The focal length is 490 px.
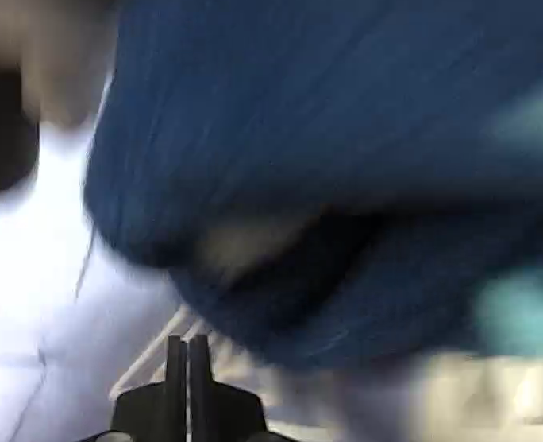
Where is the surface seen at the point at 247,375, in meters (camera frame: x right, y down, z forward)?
(-0.006, 0.045, 0.140)

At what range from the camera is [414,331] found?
0.10 meters

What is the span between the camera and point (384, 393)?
11.3 centimetres

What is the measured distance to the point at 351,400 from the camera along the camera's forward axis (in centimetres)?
11.7

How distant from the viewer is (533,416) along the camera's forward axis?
0.09 metres

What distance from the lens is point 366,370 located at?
0.12 metres

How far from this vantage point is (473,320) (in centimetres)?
9.7

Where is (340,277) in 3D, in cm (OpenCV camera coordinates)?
(1.4, 1.2, 10.1)

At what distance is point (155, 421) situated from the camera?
0.09 meters

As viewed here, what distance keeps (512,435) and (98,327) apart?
181mm

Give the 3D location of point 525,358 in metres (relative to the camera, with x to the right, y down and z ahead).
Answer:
(0.057, 0.029, 0.095)

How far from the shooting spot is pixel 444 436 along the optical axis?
0.321 feet

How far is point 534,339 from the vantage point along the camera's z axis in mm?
89
